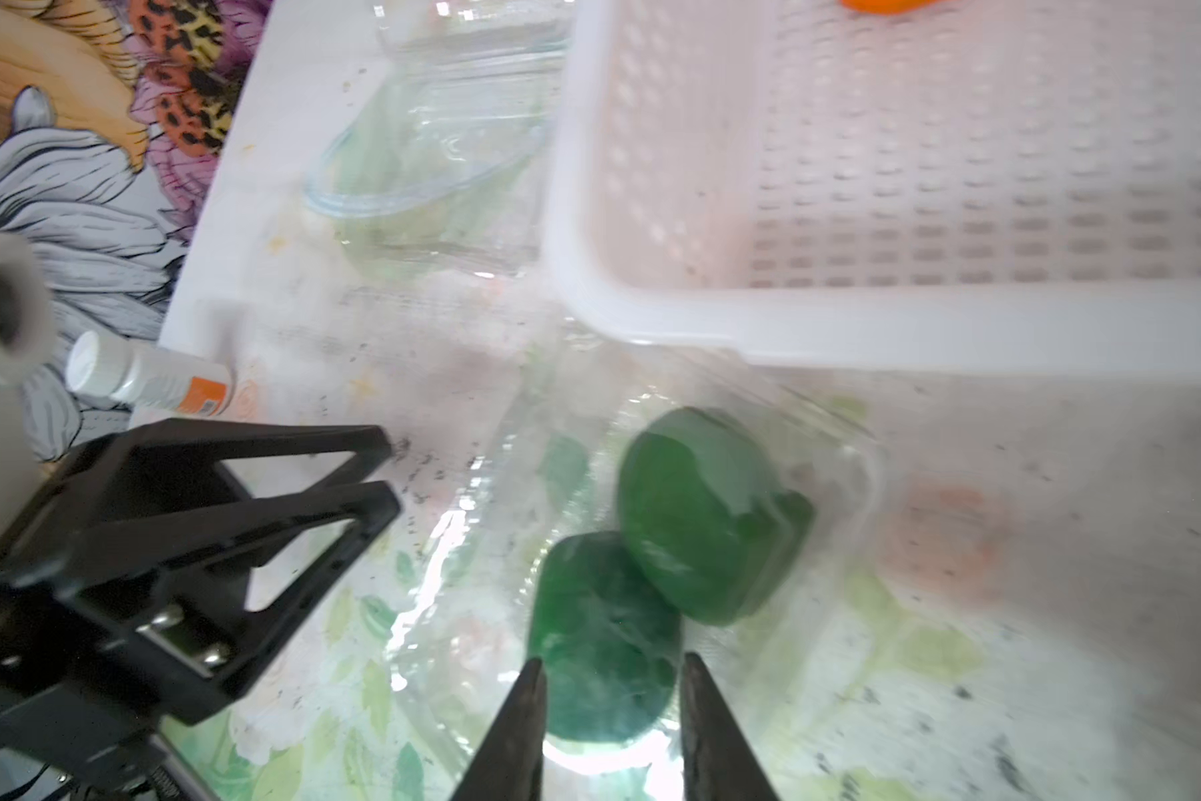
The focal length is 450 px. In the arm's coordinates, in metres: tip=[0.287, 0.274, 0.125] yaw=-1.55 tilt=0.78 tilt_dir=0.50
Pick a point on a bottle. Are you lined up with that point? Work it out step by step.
Bottle: at (119, 368)
Where the gripper would land if it went straight down: (690, 614)
Offset right in the image ~ -0.384 m
Offset up in the image ~ 0.120 m
Image right, in the arm's axes = (cos(yaw), sin(yaw)) = (cos(-1.55), sin(-1.55)) = (0.021, -1.000)
Image up, in the arm's axes = (-sin(yaw), cos(yaw)) = (1.000, 0.021)
Move = offset right * image right + offset up * image up = -0.384 * (0.021, -1.000) + 0.120 * (1.000, 0.021) = (0.112, 0.387) m
Target = tip + move = (0.287, 0.274) + (0.112, 0.387) = (0.399, 0.661) m
Length of the move = sqrt(0.112**2 + 0.387**2) = 0.403 m
Lined up (within 0.02 m)? 0.403 >= 0.02, so no
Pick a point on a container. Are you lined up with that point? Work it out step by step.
Container: at (964, 185)
Where the gripper would land if it went straight down: (690, 614)
Offset right in the image ~ 0.107 m
Offset up in the image ~ 0.155 m
Image right, in the arm's axes = (cos(yaw), sin(yaw)) = (cos(-1.55), sin(-1.55)) = (0.021, -1.000)
Image up, in the arm's axes = (-sin(yaw), cos(yaw)) = (1.000, 0.021)
Move = offset right * image right + offset up * image up = 0.107 * (0.021, -1.000) + 0.155 * (1.000, 0.021) = (0.157, -0.104) m
Target = tip + move = (0.287, 0.274) + (0.157, -0.104) = (0.444, 0.170) m
Length of the move = sqrt(0.157**2 + (-0.104)**2) = 0.188 m
Lined up (within 0.02 m)? 0.188 >= 0.02, so no
